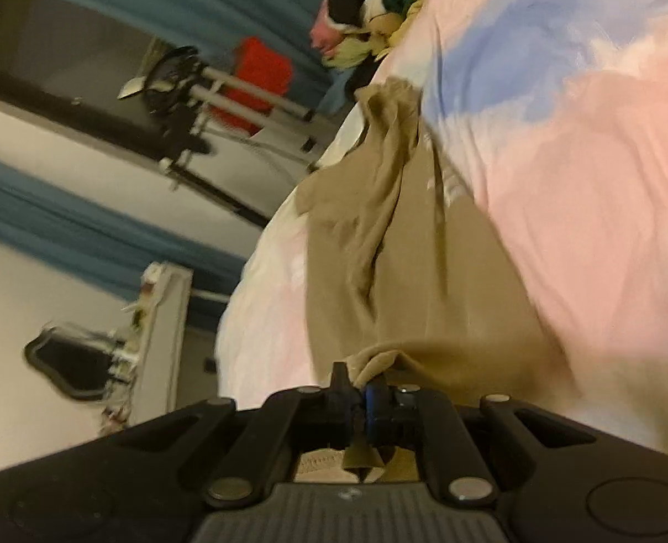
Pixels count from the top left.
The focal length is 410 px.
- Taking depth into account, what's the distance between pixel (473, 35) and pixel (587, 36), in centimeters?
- About 18.4cm
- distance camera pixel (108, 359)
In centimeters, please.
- About 177.3cm
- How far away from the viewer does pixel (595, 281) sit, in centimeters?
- About 23.5cm
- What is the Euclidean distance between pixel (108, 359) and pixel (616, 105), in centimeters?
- About 210.6cm
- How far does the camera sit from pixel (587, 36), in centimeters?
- About 28.4cm
